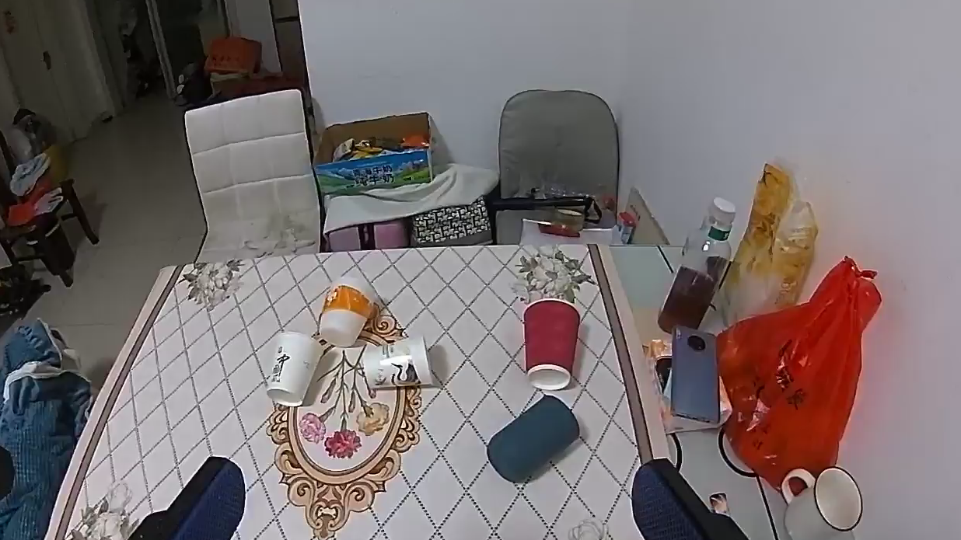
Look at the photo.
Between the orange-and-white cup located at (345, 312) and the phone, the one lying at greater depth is the orange-and-white cup.
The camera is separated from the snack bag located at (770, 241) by 0.585m.
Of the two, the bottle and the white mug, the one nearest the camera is the white mug.
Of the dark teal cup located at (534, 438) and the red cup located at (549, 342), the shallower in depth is the dark teal cup.
